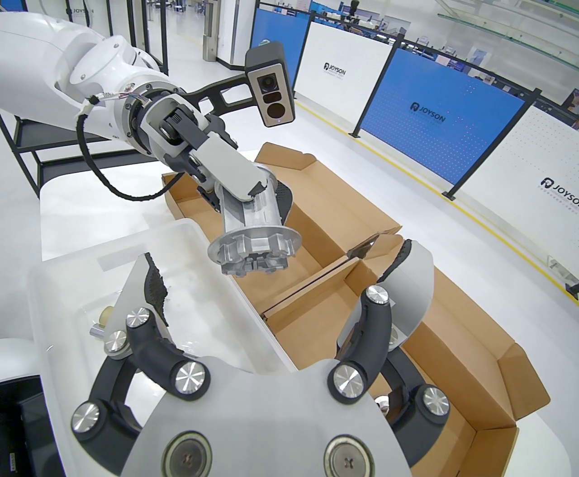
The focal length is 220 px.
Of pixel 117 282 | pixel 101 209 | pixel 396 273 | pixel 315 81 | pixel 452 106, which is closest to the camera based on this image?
pixel 396 273

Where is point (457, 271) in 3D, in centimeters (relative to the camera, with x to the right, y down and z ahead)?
(132.2, 30.9, 165.3)

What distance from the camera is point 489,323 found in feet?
1.498

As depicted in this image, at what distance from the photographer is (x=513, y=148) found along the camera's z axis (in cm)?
205.2

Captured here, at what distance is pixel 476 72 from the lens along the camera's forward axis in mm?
2057

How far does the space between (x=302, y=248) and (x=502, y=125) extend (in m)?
2.880

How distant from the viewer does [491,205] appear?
237.5 centimetres

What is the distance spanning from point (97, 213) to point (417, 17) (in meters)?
4.658

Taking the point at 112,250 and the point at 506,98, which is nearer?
the point at 112,250

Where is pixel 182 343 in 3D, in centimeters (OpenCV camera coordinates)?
(-14.4, 15.4, 29.4)

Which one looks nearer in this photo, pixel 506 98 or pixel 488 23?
pixel 506 98

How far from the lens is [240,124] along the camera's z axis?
7.989 feet

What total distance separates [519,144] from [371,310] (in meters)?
3.124

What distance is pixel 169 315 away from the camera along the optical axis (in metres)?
0.313

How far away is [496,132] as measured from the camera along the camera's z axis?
2.102m

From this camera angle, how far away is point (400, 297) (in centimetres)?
8.2

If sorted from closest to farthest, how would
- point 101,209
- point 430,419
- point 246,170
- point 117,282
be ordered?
point 430,419
point 246,170
point 117,282
point 101,209

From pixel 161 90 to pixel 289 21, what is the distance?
162.68 inches

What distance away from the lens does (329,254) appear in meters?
0.431

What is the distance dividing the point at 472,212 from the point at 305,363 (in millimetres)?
3110

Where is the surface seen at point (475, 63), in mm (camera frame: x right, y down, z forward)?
(2511, -2270, 2677)

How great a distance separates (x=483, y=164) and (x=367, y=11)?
3.173 meters

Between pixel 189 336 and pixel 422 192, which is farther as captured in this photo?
pixel 422 192
